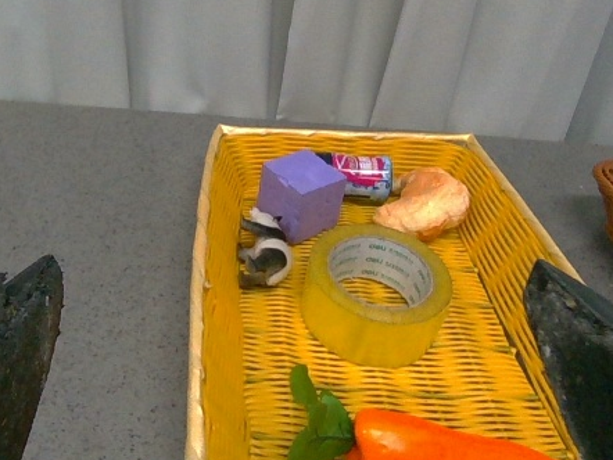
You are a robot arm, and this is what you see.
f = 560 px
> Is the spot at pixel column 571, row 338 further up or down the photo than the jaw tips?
The spot at pixel column 571, row 338 is further down in the photo.
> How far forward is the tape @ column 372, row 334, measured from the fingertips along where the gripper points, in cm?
Roughly 20.7 cm ahead of the tips.
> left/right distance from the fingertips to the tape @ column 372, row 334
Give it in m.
Just about 0.087 m to the right.
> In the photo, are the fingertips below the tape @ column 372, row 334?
No.
